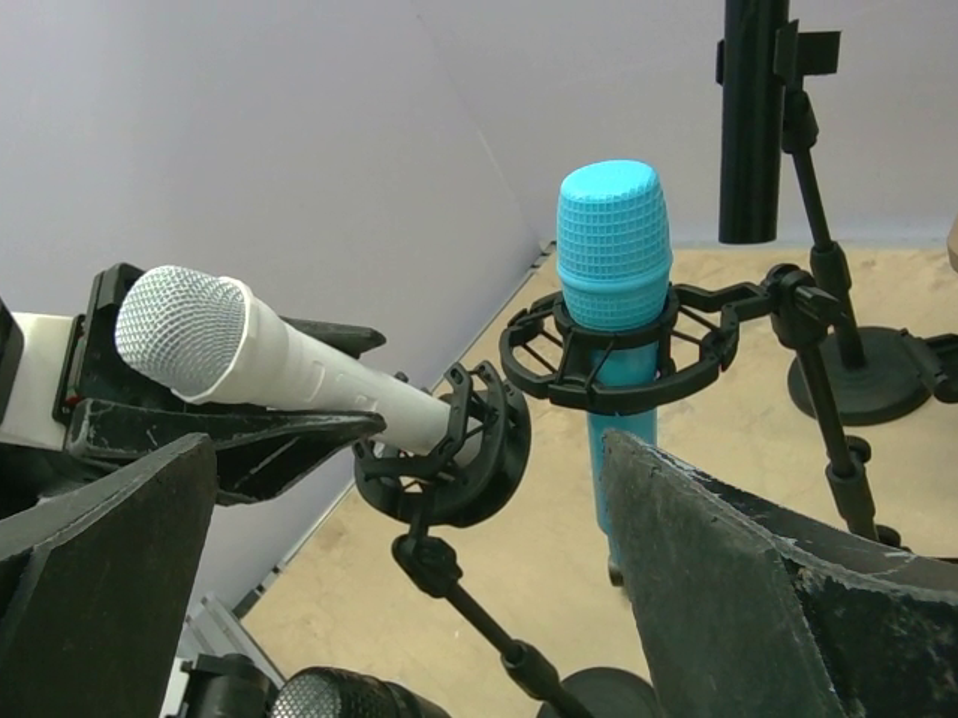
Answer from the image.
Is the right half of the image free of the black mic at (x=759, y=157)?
No.
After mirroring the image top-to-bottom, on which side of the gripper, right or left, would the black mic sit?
Right.
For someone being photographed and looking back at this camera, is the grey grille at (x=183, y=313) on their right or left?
Right.
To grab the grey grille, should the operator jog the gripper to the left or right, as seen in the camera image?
Left.
